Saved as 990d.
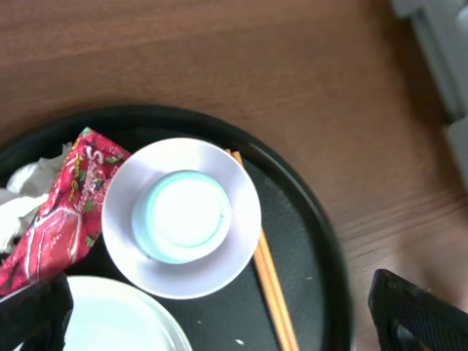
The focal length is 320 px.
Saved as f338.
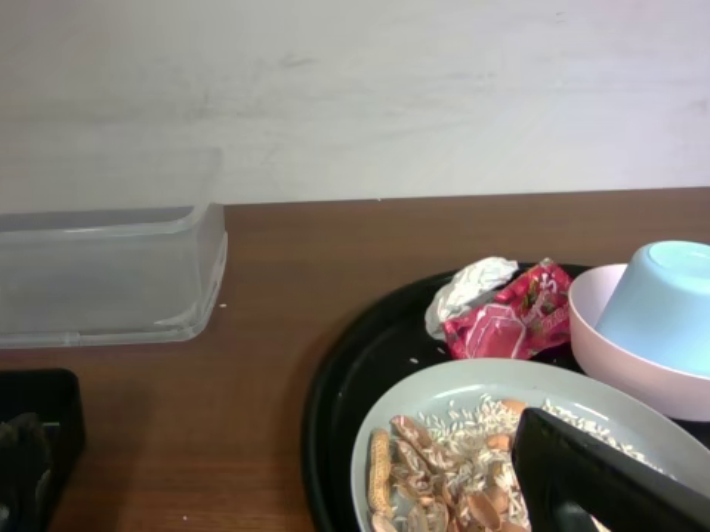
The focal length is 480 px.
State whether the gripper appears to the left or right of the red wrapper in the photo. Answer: left
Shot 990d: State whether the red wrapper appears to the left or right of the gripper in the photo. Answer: left
